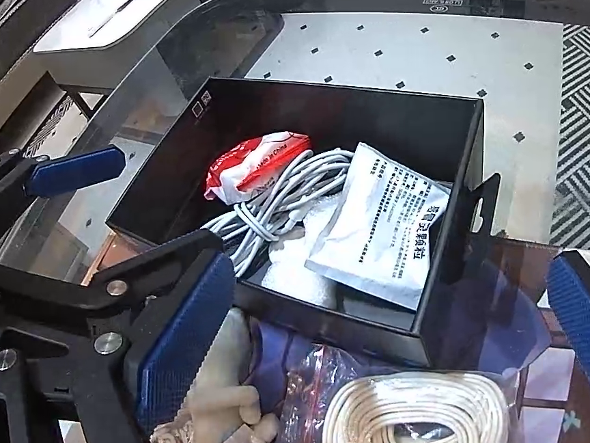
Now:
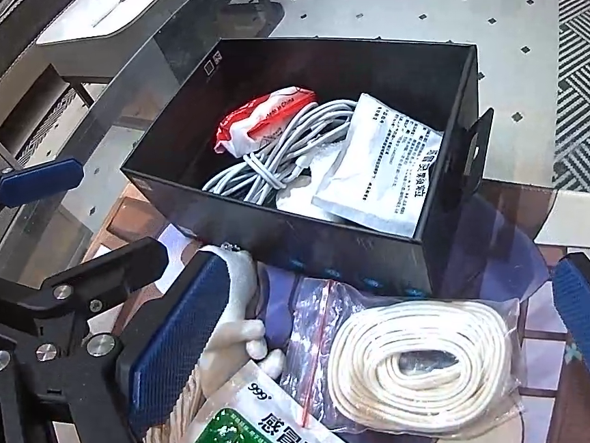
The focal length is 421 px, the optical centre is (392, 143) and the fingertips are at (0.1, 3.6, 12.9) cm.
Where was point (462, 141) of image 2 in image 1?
[467, 201]
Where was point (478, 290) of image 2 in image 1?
[477, 357]
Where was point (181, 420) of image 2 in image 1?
out of view
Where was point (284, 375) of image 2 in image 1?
[278, 438]
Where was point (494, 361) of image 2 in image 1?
[491, 435]
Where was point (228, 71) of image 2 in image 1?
[218, 111]
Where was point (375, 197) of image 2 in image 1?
[372, 259]
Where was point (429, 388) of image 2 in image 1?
out of view
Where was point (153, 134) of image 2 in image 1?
[142, 177]
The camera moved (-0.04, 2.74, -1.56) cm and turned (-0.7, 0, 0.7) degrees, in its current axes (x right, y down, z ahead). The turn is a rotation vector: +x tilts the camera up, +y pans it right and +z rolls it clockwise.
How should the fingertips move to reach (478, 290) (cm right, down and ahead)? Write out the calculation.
Same point in image 1: (477, 357)
Lens distortion: too large to triangulate
Estimated depth ≈ 20.1 cm
Right of the camera ≈ 4.3 cm
Down from the camera ≈ 7.5 cm
Offset = (right, down, depth) − fingertips = (4.3, 7.5, 20.1) − (0.1, 3.6, 12.9) = (4.2, 3.9, 7.2) cm
Between the fingers? no
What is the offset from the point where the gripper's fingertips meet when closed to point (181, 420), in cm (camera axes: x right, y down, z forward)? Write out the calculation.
Same point in image 1: out of view, so can't triangulate
Estimated depth ≈ 15.4 cm
Right of the camera ≈ -10.4 cm
Down from the camera ≈ 13.6 cm
Offset = (right, down, depth) − fingertips = (-10.4, 13.6, 15.4) − (0.1, 3.6, 12.9) = (-10.5, 10.0, 2.5) cm
Between the fingers? no
